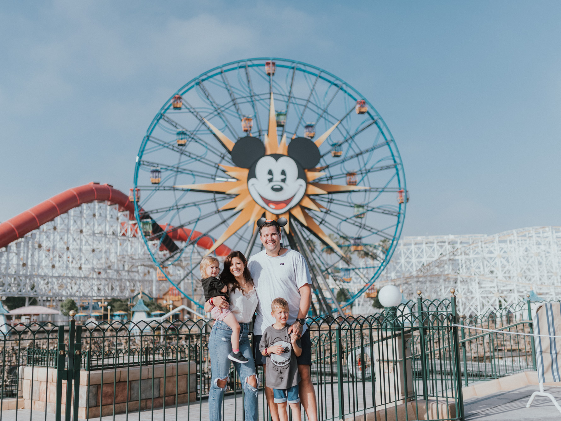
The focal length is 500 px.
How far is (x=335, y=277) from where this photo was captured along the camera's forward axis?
19514mm

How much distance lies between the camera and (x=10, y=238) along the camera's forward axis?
96.6 feet

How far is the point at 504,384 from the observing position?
27.4 ft

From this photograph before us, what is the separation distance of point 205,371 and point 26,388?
16.8 feet

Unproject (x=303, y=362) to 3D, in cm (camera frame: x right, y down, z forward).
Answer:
(19, 129, 424)

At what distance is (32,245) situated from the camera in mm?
34454

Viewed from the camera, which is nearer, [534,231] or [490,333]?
[490,333]

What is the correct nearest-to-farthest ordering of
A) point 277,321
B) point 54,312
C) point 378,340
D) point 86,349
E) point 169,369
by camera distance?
point 277,321
point 378,340
point 169,369
point 86,349
point 54,312

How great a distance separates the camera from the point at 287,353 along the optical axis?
4079mm

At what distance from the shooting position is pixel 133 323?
16.8 ft

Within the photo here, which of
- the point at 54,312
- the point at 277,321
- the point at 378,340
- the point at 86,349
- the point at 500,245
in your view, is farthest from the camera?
the point at 500,245

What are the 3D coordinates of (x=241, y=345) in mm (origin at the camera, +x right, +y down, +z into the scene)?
(-330, 1138, 4205)

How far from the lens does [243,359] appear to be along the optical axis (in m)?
4.14

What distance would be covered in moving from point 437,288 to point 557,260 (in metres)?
8.94

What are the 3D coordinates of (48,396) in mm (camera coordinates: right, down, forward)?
(-3601, 2888, 7743)

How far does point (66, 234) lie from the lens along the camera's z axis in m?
37.0

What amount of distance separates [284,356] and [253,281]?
0.69 meters

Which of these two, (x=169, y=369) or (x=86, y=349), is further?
(x=86, y=349)

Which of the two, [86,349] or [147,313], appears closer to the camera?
[86,349]

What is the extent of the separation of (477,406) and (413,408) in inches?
47.5

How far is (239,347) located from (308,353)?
0.60 meters

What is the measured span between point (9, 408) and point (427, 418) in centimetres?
684

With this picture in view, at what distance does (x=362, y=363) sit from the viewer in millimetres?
5021
